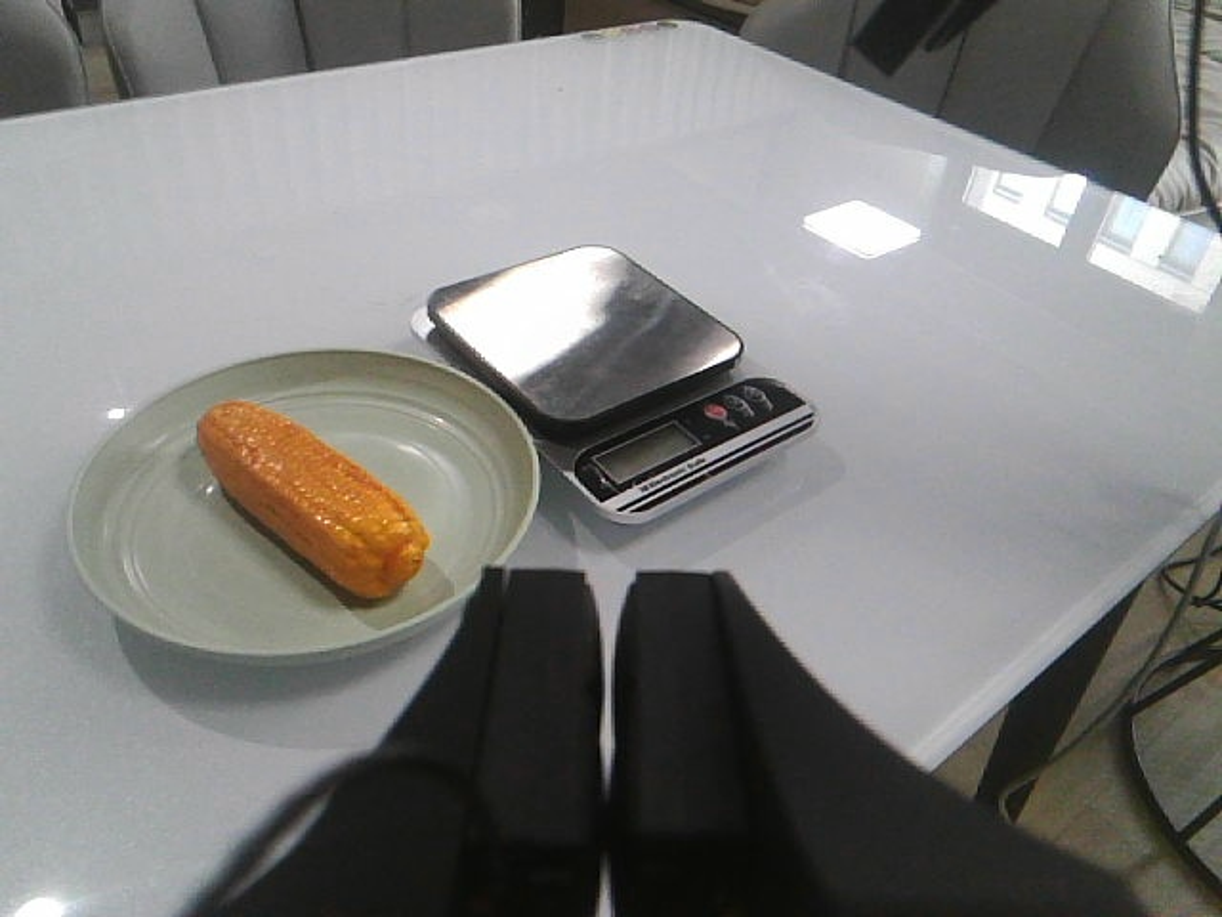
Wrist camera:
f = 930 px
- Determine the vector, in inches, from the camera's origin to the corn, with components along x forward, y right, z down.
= [15.3, -5.0, 1.2]
